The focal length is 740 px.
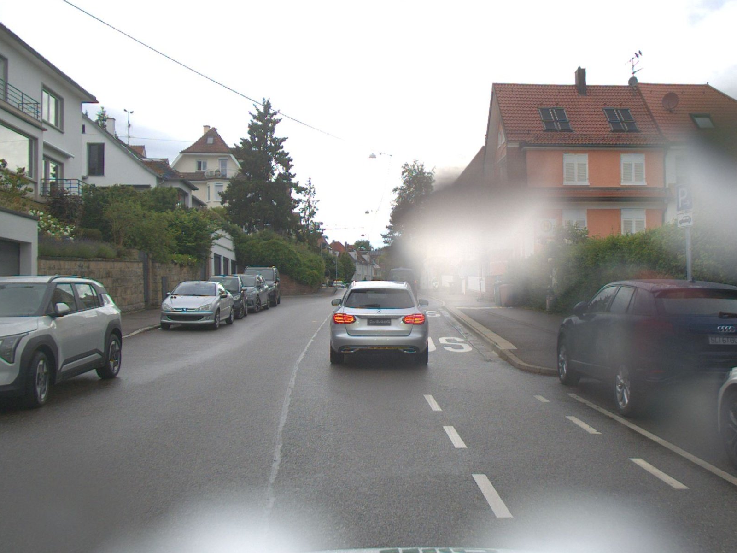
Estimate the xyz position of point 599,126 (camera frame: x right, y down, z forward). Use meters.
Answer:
(13.81, -8.52, 43.75)

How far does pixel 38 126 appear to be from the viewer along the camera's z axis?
3201 cm

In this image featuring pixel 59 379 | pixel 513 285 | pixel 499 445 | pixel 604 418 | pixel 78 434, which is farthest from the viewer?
pixel 513 285

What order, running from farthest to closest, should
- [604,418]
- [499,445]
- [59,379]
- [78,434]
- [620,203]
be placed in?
[620,203]
[59,379]
[604,418]
[78,434]
[499,445]

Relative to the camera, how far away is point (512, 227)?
1754 inches

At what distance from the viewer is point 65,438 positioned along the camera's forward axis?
293 inches

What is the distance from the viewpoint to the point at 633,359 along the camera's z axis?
26.6ft

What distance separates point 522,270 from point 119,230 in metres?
16.3

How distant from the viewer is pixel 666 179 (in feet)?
138

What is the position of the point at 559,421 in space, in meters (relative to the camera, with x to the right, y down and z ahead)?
(2.07, 1.50, 7.99)

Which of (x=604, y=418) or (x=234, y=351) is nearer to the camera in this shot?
(x=604, y=418)

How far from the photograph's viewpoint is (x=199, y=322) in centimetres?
2179

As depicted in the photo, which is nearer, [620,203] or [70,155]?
[70,155]

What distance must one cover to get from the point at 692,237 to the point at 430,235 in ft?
201

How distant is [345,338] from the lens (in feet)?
40.1

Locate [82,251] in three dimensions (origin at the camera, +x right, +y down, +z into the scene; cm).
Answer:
(-893, -74, 2362)

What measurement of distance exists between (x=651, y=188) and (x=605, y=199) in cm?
301

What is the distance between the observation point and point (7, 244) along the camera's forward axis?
20.0 metres

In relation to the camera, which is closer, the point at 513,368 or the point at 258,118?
the point at 513,368

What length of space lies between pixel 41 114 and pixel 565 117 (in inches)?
1122

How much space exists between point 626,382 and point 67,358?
725 centimetres

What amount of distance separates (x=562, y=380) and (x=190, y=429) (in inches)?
239

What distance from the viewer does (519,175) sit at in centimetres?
4240
